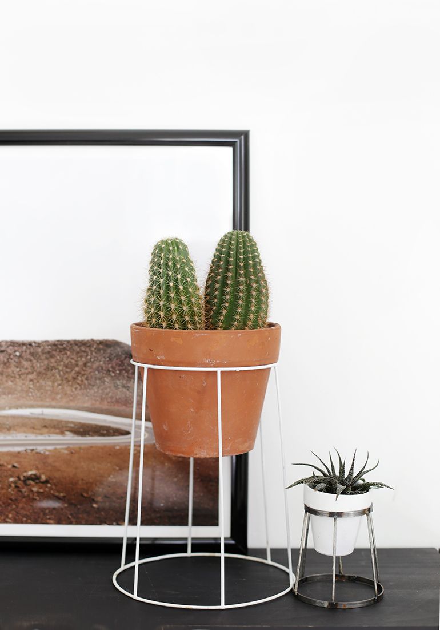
* **longest side of the wire stand leg at (220, 496):** 1 foot
* **range to the white ceramic pot at (342, 523):** 4 feet
* **the metal wire stand at (190, 500) measured length:** 1 foot
